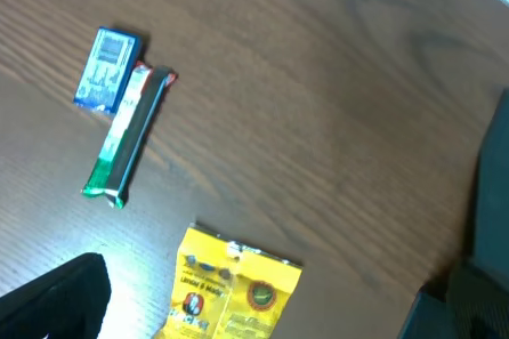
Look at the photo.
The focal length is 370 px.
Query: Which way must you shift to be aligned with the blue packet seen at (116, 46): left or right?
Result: Left.
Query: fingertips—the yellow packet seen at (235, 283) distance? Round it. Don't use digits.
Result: Twenty-six centimetres.
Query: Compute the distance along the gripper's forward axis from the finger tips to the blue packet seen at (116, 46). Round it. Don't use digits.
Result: Twenty-eight centimetres.
